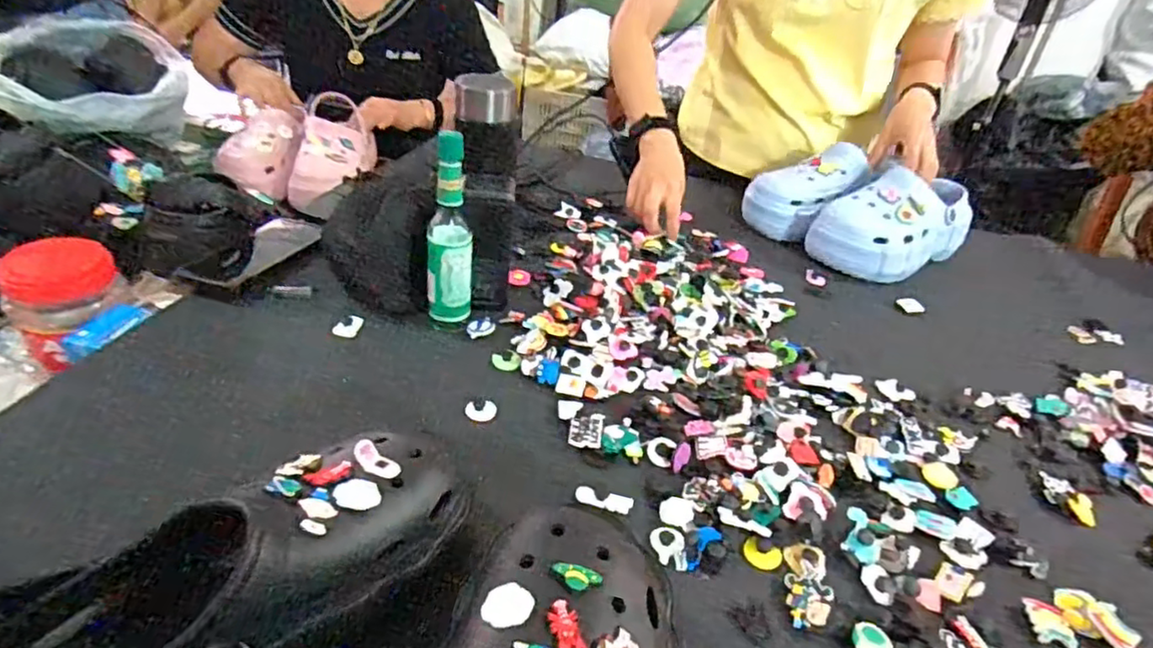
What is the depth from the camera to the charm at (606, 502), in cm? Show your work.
Opposite edges: (574, 492), (633, 507)
Real span across the line of sight ≈ 4.4 cm
Span in pixels = √((633 − 574)² + (507 − 492)²) = 61 px
Focal length ≈ 650 px
Depth = focal length × real span / span in pixels = 650 × 4.4 / 61 = 46.9 cm
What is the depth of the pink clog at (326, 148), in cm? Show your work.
Opposite edges: (347, 96), (317, 217)
Real span across the line of sight ≈ 20.7 cm
Span in pixels = √((347 − 317)² + (217 − 96)²) = 125 px
Depth = focal length × real span / span in pixels = 650 × 20.7 / 125 = 107.6 cm
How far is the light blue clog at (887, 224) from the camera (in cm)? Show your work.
Opposite edges: (818, 262), (965, 188)
Real span across the line of sight ≈ 21.6 cm
Span in pixels = √((965 − 818)² + (262 − 188)²) = 165 px
Depth = focal length × real span / span in pixels = 650 × 21.6 / 165 = 85.1 cm
